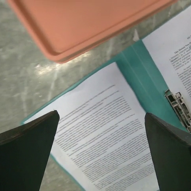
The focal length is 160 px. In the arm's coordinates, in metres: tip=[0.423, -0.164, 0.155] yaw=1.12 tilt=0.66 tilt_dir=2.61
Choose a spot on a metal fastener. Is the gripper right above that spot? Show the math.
Metal fastener: at (179, 109)
Going straight down, the gripper lands at: (99, 89)
Gap right in the image ≈ 0.151 m
Gap up in the image ≈ -0.039 m
Image right, in the arm's axes = (cos(yaw), sin(yaw)) = (cos(1.12), sin(1.12)) = (0.436, 0.900)
Image up, in the arm's axes = (-sin(yaw), cos(yaw)) = (-0.900, 0.436)
Move = gap right · image right + gap up · image up = 0.151 · (0.436, 0.900) + (-0.039) · (-0.900, 0.436) = (0.101, 0.119) m
New position = tip + move = (0.423, -0.164) + (0.101, 0.119) = (0.524, -0.045) m
Length of the move = √(0.101² + 0.119²) = 0.156 m
Lined up (within 0.02 m)? 0.156 ≥ 0.02, so no
